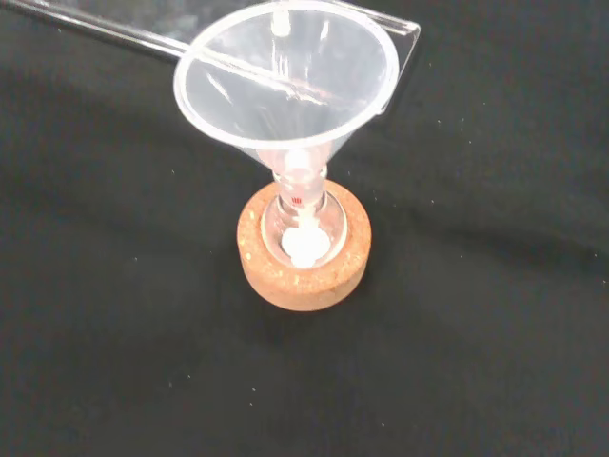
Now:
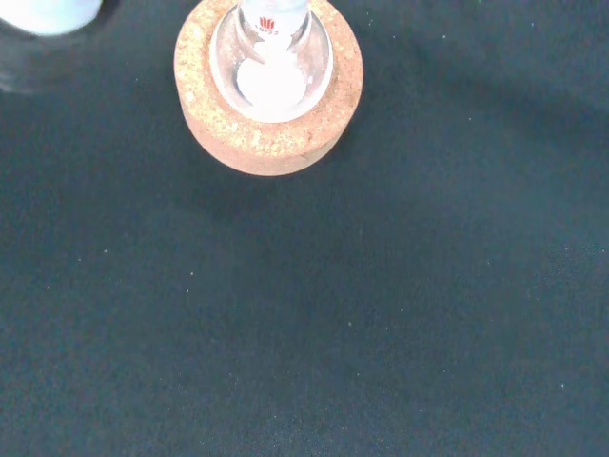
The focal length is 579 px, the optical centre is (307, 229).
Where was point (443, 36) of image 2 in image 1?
[432, 201]
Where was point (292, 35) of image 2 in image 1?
[315, 206]
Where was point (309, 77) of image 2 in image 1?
[332, 236]
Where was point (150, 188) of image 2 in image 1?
[222, 328]
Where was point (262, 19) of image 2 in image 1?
[293, 198]
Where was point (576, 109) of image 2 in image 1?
[545, 243]
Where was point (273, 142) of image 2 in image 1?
[309, 282]
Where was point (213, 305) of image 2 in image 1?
[272, 414]
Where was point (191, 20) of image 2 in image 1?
[248, 208]
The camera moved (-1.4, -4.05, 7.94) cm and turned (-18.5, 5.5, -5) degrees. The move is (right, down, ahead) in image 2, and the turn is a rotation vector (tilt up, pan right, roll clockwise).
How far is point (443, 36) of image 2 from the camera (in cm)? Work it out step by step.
In image 1: (432, 201)
Lens distortion: small
Corrected for the turn = (432, 201) rotated by (18.5, -5.5, 5) degrees = (391, 15)
Disparity in x = 391 − 443 = -52 px
Pixels from centre = 391 − 307 = 84 px
Depth = (focal length × move right − pixels from centre × move ahead) ÷ disparity = (579 × (-1.4) − 84 × 7.94) ÷ (-52) = (-810.6 − 666.96) ÷ (-52) = -1477.56 ÷ (-52) = 28.4 cm
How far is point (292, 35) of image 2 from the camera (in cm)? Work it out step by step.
In image 1: (315, 206)
Lens distortion: small
Corrected for the turn = (315, 206) rotated by (18.5, -5.5, 5) degrees = (268, 7)
Disparity in y = 7 − 35 = -28 px
Pixels from centre = 7 − 229 = -222 px
Depth = (focal length × move down − pixels from centre × move ahead) ÷ disparity = (579 × (-4.05) − (-222) × 7.94) ÷ (-28) = (-2344.95 − (-1762.68)) ÷ (-28) = -582.27 ÷ (-28) = 20.8 cm
